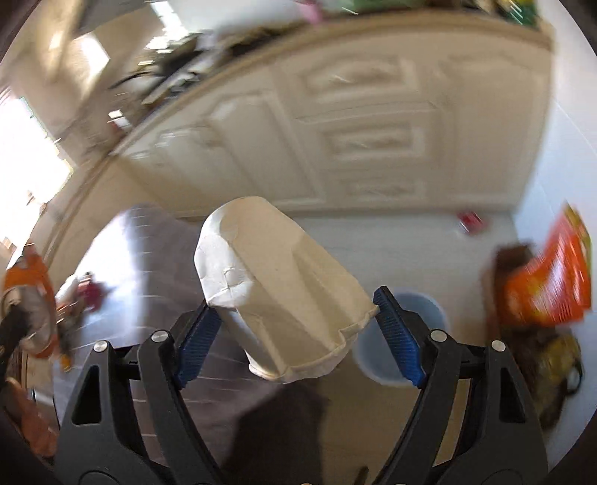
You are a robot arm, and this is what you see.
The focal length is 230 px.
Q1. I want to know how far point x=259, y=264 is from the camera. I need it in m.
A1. 0.095 metres.

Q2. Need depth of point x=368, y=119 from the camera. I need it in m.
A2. 0.598 metres.

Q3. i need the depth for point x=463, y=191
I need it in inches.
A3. 27.4 inches.

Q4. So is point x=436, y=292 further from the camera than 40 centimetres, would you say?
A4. Yes.

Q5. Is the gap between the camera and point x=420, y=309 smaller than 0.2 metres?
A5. No.

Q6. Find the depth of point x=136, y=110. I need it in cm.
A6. 116.4 centimetres.

